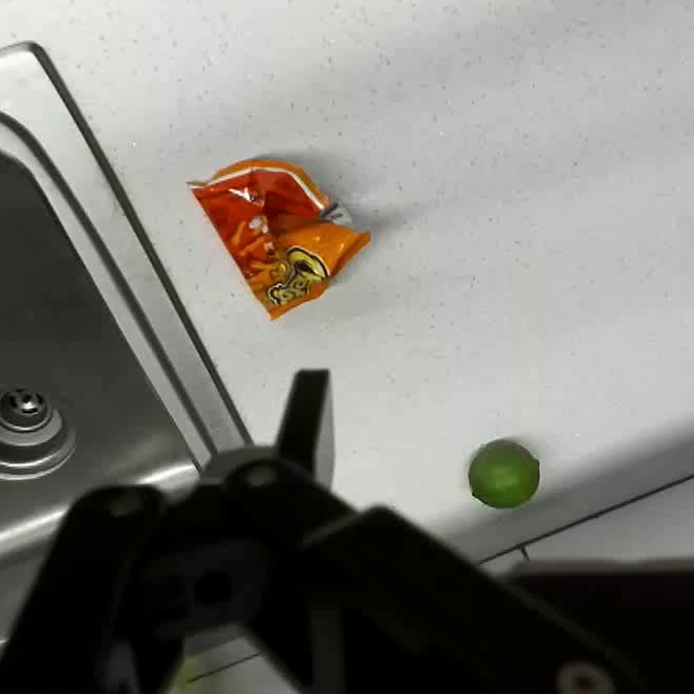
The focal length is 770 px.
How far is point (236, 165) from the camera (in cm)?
52.7
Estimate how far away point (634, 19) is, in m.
0.561
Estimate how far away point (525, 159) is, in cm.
59.0
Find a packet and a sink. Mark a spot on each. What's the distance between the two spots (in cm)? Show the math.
Packet: pixel (274, 238), depth: about 53.0 cm
Sink: pixel (113, 255), depth: about 55.1 cm
Difference across the image: about 11.9 cm
Depth difference = 55.1 - 53.0 = 2.1 cm
Distance = sqrt(difference across the image^2 + depth difference^2) = sqrt(11.9^2 + 2.1^2) = 12.1 cm
